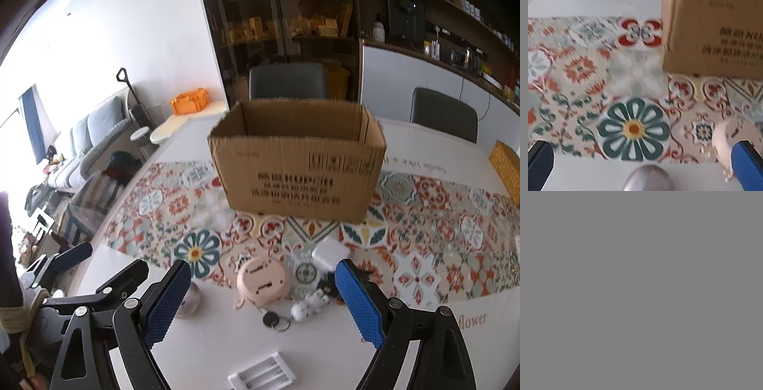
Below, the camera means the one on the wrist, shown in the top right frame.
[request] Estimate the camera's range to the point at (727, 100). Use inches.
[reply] Roughly 12.2 in.
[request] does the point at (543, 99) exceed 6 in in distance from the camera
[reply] yes
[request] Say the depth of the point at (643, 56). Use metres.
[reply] About 0.355 m from the camera.
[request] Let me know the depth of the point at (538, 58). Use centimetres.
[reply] 34.3 cm.
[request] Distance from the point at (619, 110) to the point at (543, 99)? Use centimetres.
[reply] They're about 11.4 cm apart.
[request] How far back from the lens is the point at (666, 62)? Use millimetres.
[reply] Roughly 315 mm.
